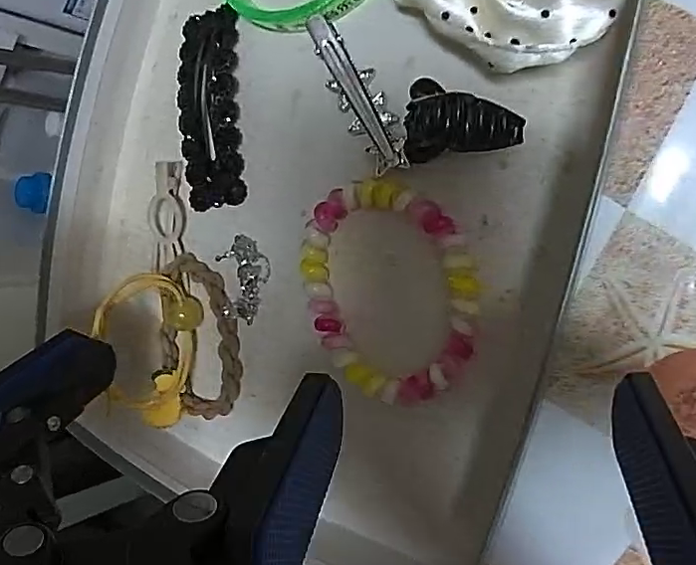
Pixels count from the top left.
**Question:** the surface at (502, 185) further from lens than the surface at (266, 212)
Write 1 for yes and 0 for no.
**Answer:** 0

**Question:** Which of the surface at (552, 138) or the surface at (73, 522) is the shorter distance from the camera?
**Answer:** surface at (552, 138)

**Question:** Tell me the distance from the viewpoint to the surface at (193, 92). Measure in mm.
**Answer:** 231

